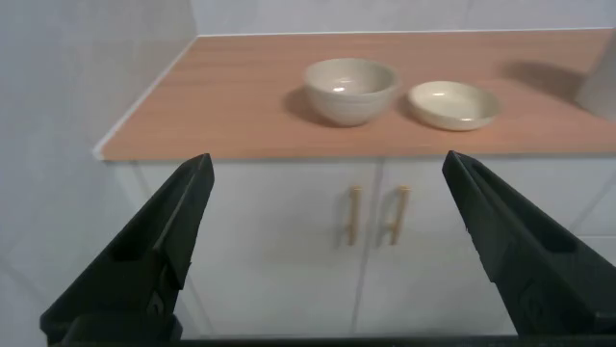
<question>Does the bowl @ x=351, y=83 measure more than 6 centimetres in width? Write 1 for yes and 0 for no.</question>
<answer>1</answer>
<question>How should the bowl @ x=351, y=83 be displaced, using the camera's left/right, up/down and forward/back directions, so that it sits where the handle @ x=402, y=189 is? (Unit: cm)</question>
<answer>8 centimetres to the right, 18 centimetres down, 3 centimetres back.</answer>
